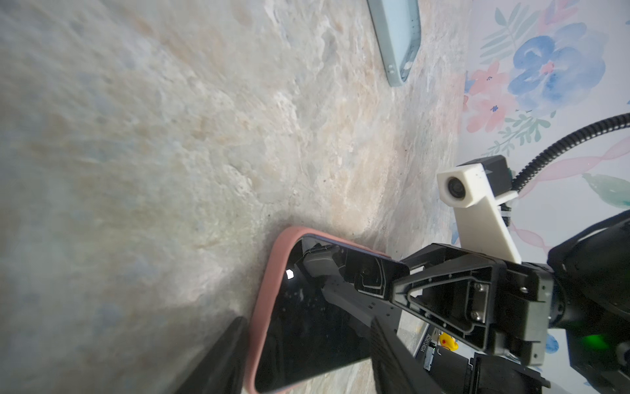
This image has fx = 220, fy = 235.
> Camera distance of the spot at pixel (219, 326)?
a) 31.3 cm
b) 16.8 cm
c) 9.0 cm
c)
> I need to know: is the spot at pixel (489, 103) nearer the camera than the spot at pixel (337, 125) is?
a) Yes
b) No
b)
> Is it the spot at pixel (149, 142) or the spot at pixel (534, 85) that's closer to the camera?
a) the spot at pixel (534, 85)
b) the spot at pixel (149, 142)
b)
> So is the spot at pixel (131, 274) further from the camera than 15 cm, would you say?
a) Yes
b) No
b)
